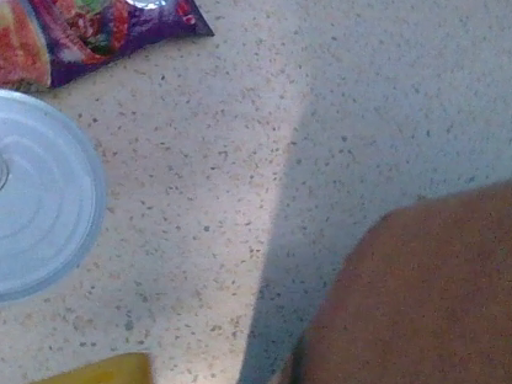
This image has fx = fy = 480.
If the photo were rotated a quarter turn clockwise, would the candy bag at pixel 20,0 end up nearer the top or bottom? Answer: top
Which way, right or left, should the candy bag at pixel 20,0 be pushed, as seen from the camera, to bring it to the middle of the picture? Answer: right
